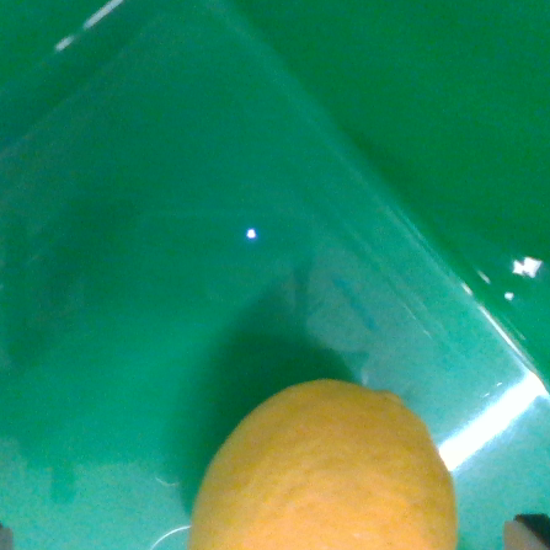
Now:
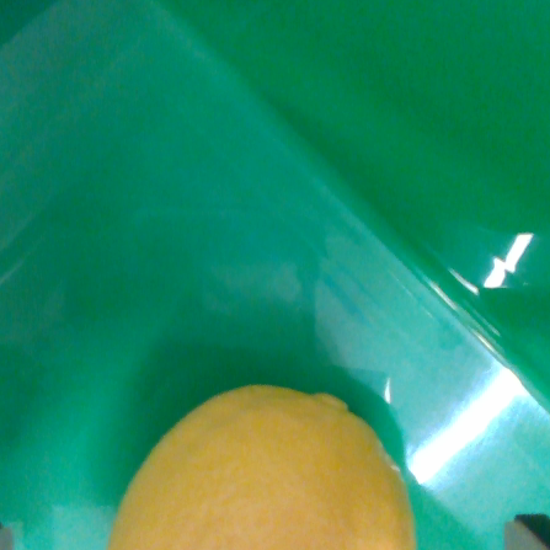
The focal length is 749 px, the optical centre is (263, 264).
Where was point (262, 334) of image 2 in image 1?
[326, 336]
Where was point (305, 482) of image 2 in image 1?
[376, 462]
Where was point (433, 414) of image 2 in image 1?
[470, 415]
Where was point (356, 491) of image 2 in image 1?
[416, 473]
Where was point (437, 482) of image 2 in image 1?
[470, 476]
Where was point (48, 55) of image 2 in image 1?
[159, 85]
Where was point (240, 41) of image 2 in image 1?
[326, 82]
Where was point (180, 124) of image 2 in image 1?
[267, 150]
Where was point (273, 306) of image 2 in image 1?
[337, 313]
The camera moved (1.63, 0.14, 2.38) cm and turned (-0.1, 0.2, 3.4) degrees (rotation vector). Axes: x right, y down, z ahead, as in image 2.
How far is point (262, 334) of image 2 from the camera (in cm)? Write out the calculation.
Match in image 1: (326, 336)
Lens distortion: small
Corrected for the turn = (326, 336) rotated by (0.1, -0.2, -3.4) degrees = (327, 331)
Shift in x = 327 - 262 = 65 px
Pixels from centre = 327 - 263 = 64 px
Depth = (focal length * move right - pixels from centre * move ahead) / shift = (749 * 1.63 - 64 * 2.38) / 65 = (1220.87 - 152.32) / 65 = 1068.55 / 65 = 16.4 cm
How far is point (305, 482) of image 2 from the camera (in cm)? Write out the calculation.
Match in image 1: (376, 462)
Lens distortion: small
Corrected for the turn = (376, 462) rotated by (0.1, -0.2, -3.4) degrees = (385, 454)
Shift in x = 385 - 305 = 80 px
Pixels from centre = 385 - 263 = 122 px
Depth = (focal length * move right - pixels from centre * move ahead) / shift = (749 * 1.63 - 122 * 2.38) / 80 = (1220.87 - 290.36) / 80 = 930.51 / 80 = 11.6 cm
